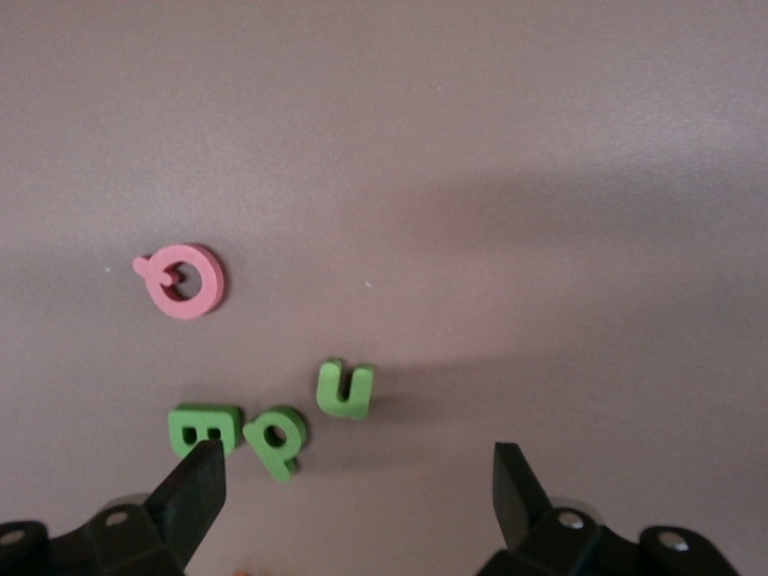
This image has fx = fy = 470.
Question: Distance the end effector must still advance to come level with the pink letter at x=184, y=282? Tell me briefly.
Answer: Around 5.0 cm forward.

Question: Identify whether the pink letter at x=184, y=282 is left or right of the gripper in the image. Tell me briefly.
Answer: left

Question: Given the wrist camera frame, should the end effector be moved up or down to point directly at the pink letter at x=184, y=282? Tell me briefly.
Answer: Looks like up.

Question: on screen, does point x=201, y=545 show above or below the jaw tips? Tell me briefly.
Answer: In the picture, point x=201, y=545 is below the jaw tips.

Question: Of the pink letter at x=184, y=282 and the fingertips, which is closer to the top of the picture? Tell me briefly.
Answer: The pink letter at x=184, y=282 is closer to the top edge than the fingertips.

